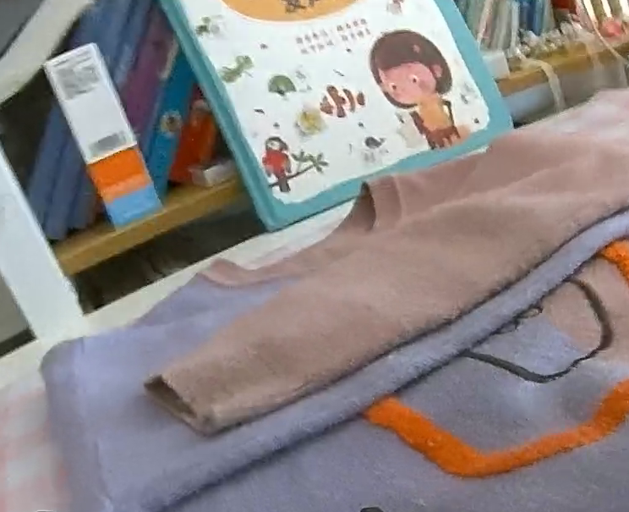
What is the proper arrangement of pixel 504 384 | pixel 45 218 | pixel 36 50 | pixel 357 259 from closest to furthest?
1. pixel 504 384
2. pixel 357 259
3. pixel 36 50
4. pixel 45 218

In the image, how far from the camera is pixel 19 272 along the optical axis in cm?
42.8

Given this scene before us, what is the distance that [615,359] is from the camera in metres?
0.20

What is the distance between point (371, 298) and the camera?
0.27 m

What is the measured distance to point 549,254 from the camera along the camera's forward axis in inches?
10.26

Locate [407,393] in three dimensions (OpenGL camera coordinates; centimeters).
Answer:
(3.4, -4.8, -22.1)

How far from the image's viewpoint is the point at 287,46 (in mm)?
490

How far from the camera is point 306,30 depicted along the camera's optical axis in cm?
49.5

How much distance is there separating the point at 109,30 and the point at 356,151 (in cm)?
23.4

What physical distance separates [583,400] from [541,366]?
0.03 m

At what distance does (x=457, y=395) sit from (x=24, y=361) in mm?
322

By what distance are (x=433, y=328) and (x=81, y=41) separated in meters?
0.41

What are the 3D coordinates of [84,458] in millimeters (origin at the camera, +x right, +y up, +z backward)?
(-90, -79, -229)

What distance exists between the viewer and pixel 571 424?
0.17 metres

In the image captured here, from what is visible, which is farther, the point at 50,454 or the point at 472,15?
the point at 472,15

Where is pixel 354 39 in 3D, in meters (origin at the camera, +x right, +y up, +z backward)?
(0.038, 0.181, -0.506)

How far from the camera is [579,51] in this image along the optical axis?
1.985ft

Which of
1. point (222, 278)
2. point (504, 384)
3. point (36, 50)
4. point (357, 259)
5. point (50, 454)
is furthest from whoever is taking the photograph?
point (36, 50)

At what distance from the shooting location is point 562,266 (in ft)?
0.83

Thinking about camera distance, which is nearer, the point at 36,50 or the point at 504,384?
the point at 504,384

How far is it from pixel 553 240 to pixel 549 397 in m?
0.10

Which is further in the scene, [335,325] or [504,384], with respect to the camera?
[335,325]

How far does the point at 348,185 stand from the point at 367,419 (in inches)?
11.77
